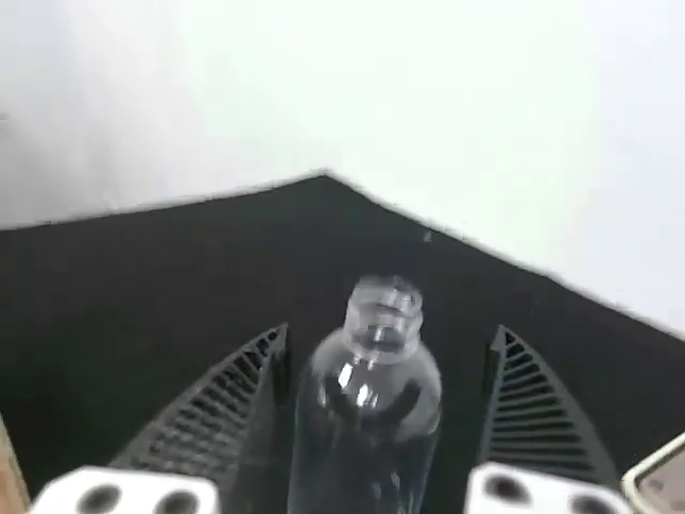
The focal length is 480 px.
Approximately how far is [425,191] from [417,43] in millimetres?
148

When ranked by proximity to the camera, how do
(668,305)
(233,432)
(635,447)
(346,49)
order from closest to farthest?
(233,432) → (635,447) → (668,305) → (346,49)

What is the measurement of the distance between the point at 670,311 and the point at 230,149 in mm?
626

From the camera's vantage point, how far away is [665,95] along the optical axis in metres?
0.35

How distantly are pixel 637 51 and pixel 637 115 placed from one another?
0.150 feet

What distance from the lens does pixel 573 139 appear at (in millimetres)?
404

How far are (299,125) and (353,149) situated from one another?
10.3 centimetres

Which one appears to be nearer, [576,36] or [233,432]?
[233,432]

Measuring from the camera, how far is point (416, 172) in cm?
52.5

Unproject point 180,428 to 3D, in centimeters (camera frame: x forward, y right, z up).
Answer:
(9.5, -3.0, -3.5)

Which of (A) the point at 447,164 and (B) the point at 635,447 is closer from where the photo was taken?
(B) the point at 635,447

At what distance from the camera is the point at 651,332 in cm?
36.8

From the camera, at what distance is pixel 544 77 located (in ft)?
1.34

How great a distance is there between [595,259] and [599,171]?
73 mm

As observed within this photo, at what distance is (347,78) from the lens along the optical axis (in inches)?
22.32

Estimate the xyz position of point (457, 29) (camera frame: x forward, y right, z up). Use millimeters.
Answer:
(455, 113, 206)

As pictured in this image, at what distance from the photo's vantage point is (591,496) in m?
0.08

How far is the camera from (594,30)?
37.6cm

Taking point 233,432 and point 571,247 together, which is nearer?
point 233,432

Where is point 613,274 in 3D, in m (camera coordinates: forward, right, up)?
(0.400, 0.227, -0.020)

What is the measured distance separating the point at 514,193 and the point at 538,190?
0.02 meters

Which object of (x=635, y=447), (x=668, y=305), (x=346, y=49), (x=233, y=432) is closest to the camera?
(x=233, y=432)

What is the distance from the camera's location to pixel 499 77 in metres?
0.44
